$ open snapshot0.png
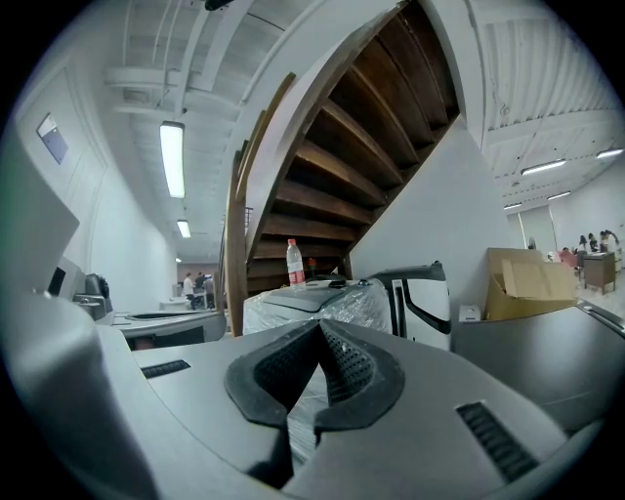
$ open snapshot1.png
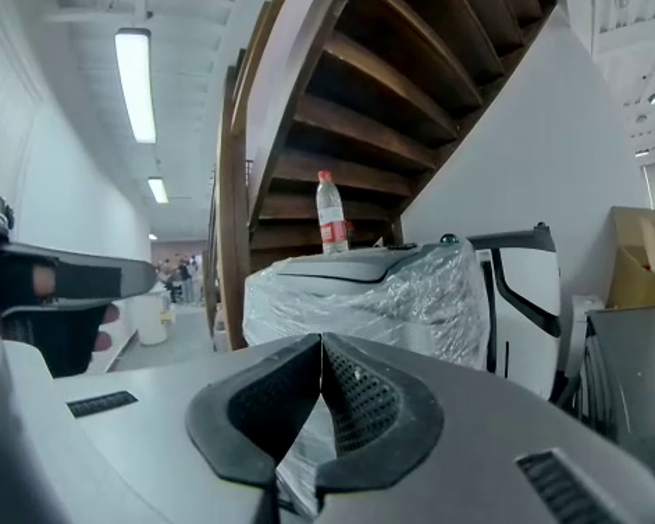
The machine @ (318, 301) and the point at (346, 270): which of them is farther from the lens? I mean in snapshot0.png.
The point at (346, 270)
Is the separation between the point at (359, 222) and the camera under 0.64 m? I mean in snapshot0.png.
Nope
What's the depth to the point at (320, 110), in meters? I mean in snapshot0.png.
0.546 m
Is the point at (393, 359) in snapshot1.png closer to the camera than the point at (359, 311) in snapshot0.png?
Yep
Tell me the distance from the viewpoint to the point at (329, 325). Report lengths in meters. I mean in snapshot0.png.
0.095 m
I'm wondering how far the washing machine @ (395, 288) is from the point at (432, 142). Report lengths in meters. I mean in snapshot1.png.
1.331 m
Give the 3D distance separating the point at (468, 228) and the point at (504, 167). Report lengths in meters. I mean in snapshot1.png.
0.451 m
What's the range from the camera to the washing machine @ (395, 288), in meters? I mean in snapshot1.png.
0.310 m
